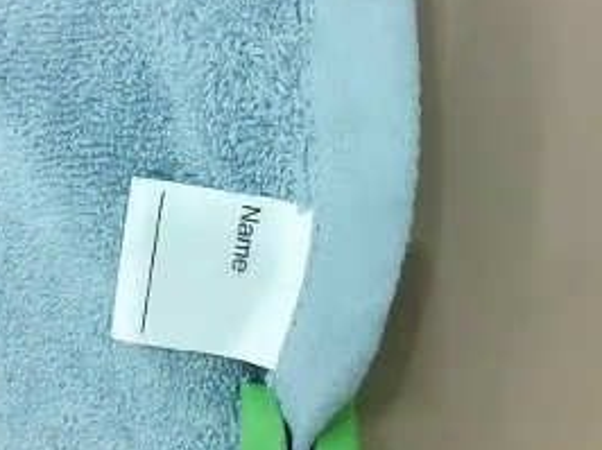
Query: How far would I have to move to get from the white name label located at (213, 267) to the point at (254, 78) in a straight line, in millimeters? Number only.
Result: 33
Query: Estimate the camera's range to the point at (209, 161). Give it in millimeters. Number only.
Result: 142
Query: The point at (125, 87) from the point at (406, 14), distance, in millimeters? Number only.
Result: 53
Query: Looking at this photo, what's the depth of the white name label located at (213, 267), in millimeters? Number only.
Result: 139
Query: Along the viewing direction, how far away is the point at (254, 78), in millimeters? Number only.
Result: 138
